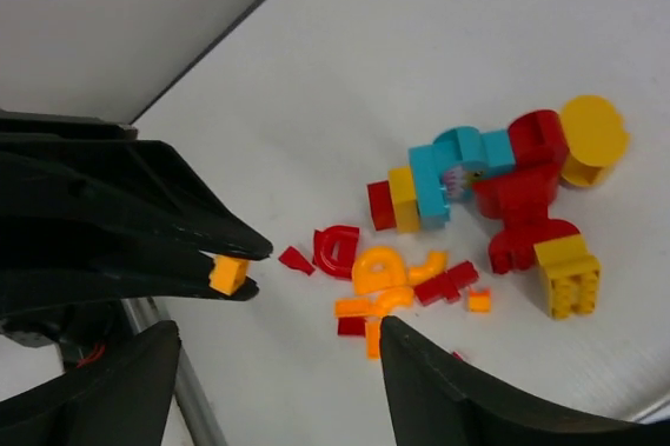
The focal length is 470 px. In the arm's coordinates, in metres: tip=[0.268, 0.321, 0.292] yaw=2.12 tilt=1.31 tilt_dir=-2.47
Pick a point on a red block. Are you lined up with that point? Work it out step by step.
Red block: at (380, 202)
Where the gripper would land if lowered vertically: (428, 410)
Error right in the image ~ -0.010 m
Error up in the image ~ 0.162 m
Image right, in the arm's axes = (cos(yaw), sin(yaw)) = (cos(2.12), sin(2.12)) = (-0.522, 0.853)
Image up, in the arm's axes = (-sin(yaw), cos(yaw)) = (-0.853, -0.522)
Move = error right * image right + error up * image up = -0.010 * (-0.522, 0.853) + 0.162 * (-0.853, -0.522) = (-0.133, -0.093) m
Goal = tip + move = (0.268, 0.321) + (-0.133, -0.093) = (0.135, 0.228) m
Length of the move = sqrt((-0.133)**2 + (-0.093)**2) = 0.162 m
Lined up (within 0.02 m)? 0.162 >= 0.02, so no
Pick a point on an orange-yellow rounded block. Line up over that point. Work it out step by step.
Orange-yellow rounded block: at (378, 267)
Where the gripper would land if lowered vertically: (428, 410)
Error right in the image ~ -0.029 m
Error up in the image ~ 0.127 m
Image right, in the arm's axes = (cos(yaw), sin(yaw)) = (cos(2.12), sin(2.12)) = (-0.522, 0.853)
Image up, in the arm's axes = (-sin(yaw), cos(yaw)) = (-0.853, -0.522)
Move = error right * image right + error up * image up = -0.029 * (-0.522, 0.853) + 0.127 * (-0.853, -0.522) = (-0.093, -0.091) m
Goal = tip + move = (0.268, 0.321) + (-0.093, -0.091) = (0.175, 0.230) m
Length of the move = sqrt((-0.093)**2 + (-0.091)**2) = 0.130 m
Lined up before moving (within 0.02 m)? 0.130 >= 0.02, so no
